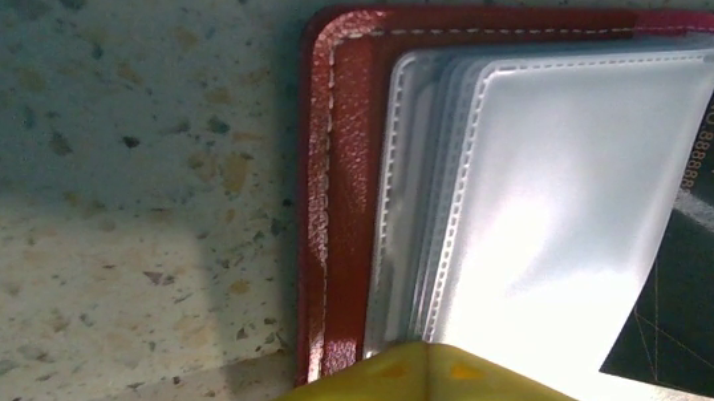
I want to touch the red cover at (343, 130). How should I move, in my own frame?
left by 0.4 in / up by 1.9 in / back by 0.2 in
